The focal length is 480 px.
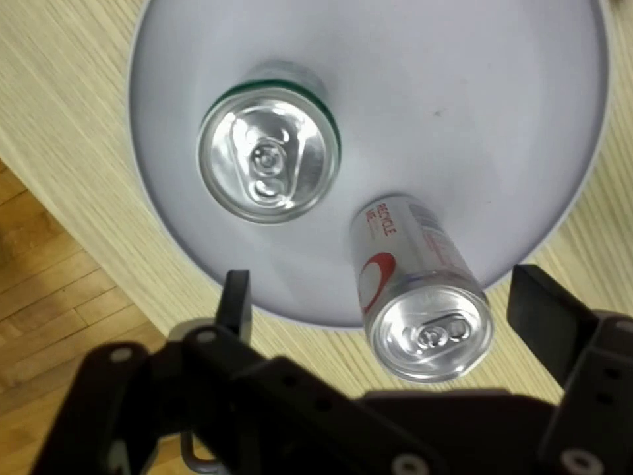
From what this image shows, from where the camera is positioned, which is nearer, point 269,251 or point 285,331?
point 269,251

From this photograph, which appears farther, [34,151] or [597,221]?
[597,221]

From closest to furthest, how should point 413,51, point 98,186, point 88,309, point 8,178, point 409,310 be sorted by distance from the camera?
point 409,310 → point 413,51 → point 98,186 → point 8,178 → point 88,309

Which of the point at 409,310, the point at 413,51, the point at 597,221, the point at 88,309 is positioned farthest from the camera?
the point at 88,309

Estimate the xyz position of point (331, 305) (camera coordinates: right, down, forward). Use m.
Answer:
(0.010, 0.045, 0.322)

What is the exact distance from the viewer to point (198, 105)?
0.271 metres

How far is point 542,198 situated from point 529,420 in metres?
0.238

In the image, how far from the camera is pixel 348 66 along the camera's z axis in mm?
269

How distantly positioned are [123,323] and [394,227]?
1.069 meters

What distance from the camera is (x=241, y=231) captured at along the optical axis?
0.995 ft

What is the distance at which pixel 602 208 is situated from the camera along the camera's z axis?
12.25 inches

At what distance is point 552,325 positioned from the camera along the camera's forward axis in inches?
5.45

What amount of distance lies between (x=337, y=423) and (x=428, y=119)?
9.23 inches

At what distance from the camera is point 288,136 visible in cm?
17.7

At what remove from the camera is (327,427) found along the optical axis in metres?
0.077

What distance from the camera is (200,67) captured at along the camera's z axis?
262 mm

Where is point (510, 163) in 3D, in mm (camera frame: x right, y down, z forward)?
(116, -44, 294)

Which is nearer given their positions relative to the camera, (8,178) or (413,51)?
(413,51)

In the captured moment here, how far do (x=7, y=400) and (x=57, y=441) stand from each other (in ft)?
4.856

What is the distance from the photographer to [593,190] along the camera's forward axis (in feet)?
1.005

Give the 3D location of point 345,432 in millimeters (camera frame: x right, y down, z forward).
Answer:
(4, 31, 76)

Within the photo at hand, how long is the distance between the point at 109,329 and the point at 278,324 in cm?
98.3

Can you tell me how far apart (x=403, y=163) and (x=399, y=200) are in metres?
0.024
